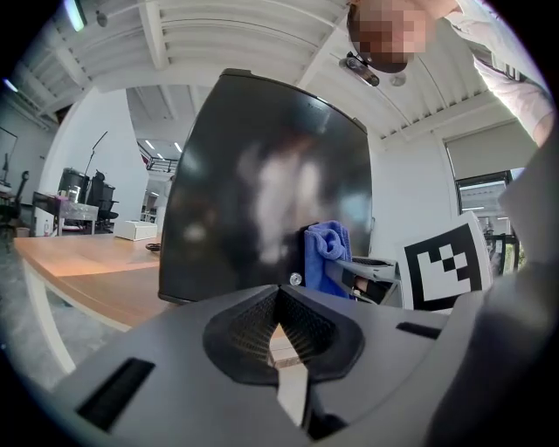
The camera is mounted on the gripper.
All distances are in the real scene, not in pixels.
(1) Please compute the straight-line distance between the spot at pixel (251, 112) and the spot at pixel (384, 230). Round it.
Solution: ~106in
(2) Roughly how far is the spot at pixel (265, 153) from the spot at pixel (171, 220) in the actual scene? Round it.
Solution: ~7in
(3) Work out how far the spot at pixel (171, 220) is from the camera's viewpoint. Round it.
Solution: ~6in
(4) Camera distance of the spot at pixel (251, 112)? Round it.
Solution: ~8in
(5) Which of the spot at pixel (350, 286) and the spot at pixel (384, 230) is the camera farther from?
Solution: the spot at pixel (384, 230)
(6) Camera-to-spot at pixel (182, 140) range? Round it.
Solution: ~174in
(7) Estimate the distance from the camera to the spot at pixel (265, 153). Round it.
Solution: ~8in
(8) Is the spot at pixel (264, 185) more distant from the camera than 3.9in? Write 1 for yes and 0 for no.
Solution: 1
